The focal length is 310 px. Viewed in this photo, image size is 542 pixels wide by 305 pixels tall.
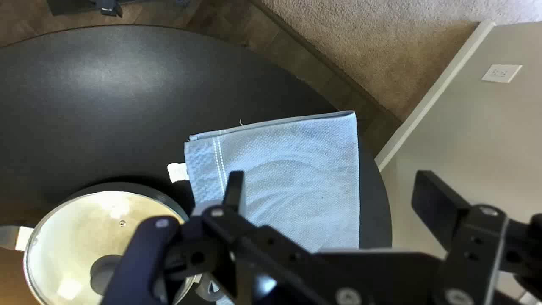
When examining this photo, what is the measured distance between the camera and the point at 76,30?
0.477 m

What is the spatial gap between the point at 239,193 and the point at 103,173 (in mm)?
504

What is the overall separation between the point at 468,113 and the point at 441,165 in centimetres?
23.4

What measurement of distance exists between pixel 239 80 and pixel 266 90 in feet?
0.175

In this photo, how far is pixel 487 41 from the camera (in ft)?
4.366

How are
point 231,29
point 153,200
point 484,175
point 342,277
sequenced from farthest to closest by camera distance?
point 231,29 > point 484,175 > point 153,200 > point 342,277

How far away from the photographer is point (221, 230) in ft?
0.344

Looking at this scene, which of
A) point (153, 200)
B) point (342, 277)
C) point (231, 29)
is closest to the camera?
point (342, 277)

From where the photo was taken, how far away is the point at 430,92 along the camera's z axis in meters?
1.430

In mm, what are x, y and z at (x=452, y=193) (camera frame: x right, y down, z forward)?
(76, 17, 132)

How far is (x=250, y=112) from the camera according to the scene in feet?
1.883

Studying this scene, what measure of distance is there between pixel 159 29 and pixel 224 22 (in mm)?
744

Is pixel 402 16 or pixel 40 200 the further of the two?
pixel 402 16

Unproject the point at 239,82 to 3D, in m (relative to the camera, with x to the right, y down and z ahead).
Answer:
(-0.060, -0.126, 0.555)

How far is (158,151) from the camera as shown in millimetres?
556

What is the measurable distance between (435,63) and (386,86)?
0.253 m

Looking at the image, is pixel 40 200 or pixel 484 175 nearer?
pixel 40 200

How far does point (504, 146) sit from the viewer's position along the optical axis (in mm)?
1015

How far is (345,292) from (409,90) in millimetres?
1525

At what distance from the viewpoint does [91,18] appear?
1108 millimetres

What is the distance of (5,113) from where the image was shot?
49.0cm

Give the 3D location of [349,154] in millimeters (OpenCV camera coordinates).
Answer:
(156, 2, 631)

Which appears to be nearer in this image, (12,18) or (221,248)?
(221,248)
